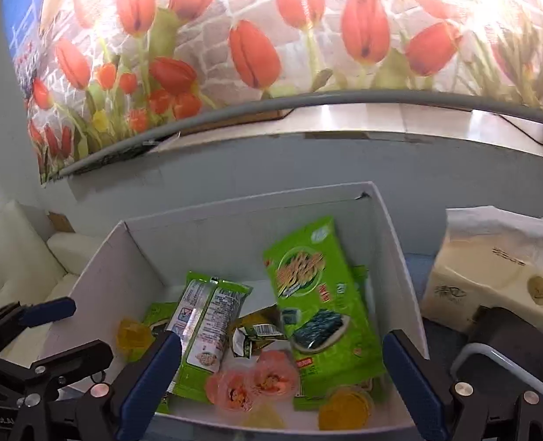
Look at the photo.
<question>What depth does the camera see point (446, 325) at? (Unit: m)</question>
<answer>0.213 m</answer>
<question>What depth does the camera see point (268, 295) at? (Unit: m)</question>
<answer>0.302 m</answer>
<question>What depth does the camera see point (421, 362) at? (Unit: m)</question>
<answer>0.073 m</answer>
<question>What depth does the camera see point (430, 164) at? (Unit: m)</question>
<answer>0.314 m</answer>
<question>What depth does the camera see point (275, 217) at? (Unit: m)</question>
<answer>0.267 m</answer>
